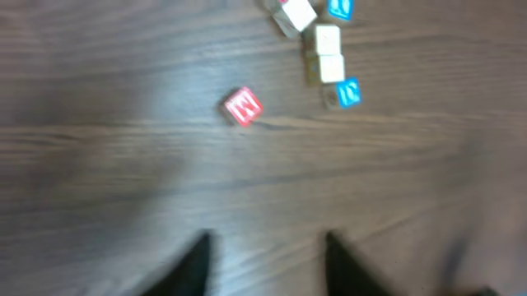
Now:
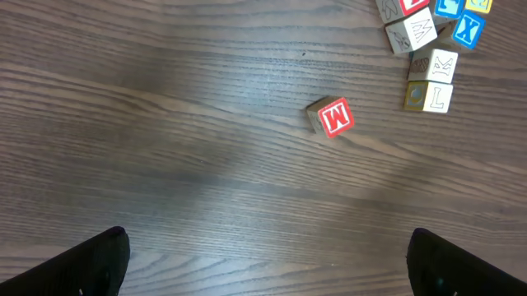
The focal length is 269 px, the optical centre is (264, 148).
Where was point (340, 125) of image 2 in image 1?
[251, 113]
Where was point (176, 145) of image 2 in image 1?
[97, 170]
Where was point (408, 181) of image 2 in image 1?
[331, 148]
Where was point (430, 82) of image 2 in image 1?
[321, 57]
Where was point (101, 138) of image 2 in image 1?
[11, 183]
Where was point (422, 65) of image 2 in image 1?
[313, 42]
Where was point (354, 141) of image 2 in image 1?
[272, 123]
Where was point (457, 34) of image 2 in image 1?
[332, 9]
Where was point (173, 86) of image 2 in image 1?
[77, 114]
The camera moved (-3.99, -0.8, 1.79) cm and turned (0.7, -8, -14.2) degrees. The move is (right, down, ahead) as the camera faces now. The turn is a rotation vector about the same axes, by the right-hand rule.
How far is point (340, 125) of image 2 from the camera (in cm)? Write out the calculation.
Same point in image 1: (251, 113)
Lens distortion: small
With the camera's turn undone = (251, 113) rotated by (-0.7, 8, 14.2) degrees = (297, 119)
Shift in x = 297 − 340 = -43 px
Pixels from centre = 297 − 264 = 33 px
Depth = (focal length × move right − pixels from centre × move ahead) / shift = (269 × (-3.99) − 33 × 1.79) / (-43) = (-1073.31 − 59.07) / (-43) = -1132.38 / (-43) = 26.3 cm
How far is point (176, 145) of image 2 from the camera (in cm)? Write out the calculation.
Same point in image 1: (97, 170)
Lens distortion: small
With the camera's turn undone = (97, 170) rotated by (-0.7, 8, 14.2) degrees = (144, 137)
Shift in x = 144 − 176 = -32 px
Pixels from centre = 144 − 264 = -120 px
Depth = (focal length × move right − pixels from centre × move ahead) / shift = (269 × (-3.99) − (-120) × 1.79) / (-32) = (-1073.31 − (-214.8)) / (-32) = -858.51 / (-32) = 26.8 cm
